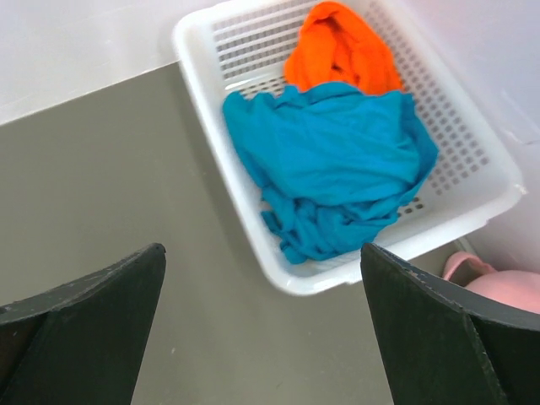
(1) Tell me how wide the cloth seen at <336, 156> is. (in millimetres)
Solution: It measures about 203mm.
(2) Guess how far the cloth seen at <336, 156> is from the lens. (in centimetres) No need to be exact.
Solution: Estimated at 32cm.
